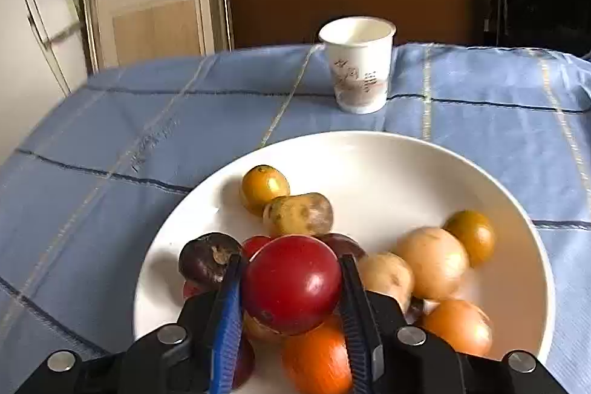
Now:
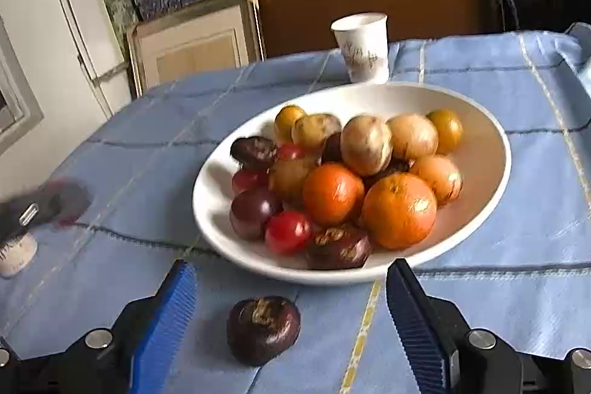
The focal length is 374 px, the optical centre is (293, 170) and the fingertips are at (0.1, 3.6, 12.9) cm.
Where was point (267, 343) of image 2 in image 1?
out of view
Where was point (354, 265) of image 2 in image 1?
out of view
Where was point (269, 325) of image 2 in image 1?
out of view
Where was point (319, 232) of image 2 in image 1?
out of view
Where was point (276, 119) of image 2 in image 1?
[243, 182]
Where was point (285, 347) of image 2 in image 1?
out of view
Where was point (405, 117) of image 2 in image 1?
[427, 241]
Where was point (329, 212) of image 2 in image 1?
[317, 388]
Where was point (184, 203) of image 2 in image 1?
[122, 297]
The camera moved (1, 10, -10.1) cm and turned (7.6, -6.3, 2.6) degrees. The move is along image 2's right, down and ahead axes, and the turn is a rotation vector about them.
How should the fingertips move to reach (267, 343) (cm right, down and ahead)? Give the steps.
In image 1: out of view, so can't triangulate
Estimated depth ≈ 19.1 cm
Right of the camera ≈ -1.4 cm
Down from the camera ≈ 9.6 cm
From the fingertips = (right, down, depth) - fingertips = (-1.4, 9.6, 19.1) - (0.1, 3.6, 12.9) = (-1.5, 6.0, 6.2) cm
Would the fingertips close on that exact spot? no
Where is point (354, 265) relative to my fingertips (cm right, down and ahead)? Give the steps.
In image 1: out of view, so can't triangulate
Estimated depth ≈ 21.2 cm
Right of the camera ≈ 3.5 cm
Down from the camera ≈ 5.6 cm
From the fingertips = (right, down, depth) - fingertips = (3.5, 5.6, 21.2) - (0.1, 3.6, 12.9) = (3.4, 2.0, 8.3) cm
Would the fingertips close on that exact spot? no
